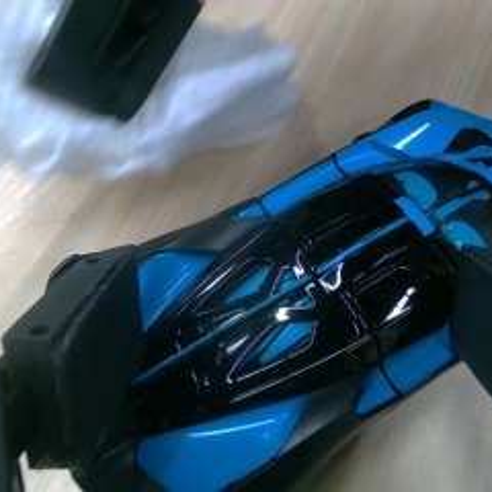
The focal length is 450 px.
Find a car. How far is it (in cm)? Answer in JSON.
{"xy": [298, 288], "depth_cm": 9.7}
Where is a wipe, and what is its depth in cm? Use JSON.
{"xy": [222, 99], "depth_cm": 12.1}
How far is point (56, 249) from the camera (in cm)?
14.0
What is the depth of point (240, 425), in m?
0.091
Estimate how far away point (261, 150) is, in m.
0.156
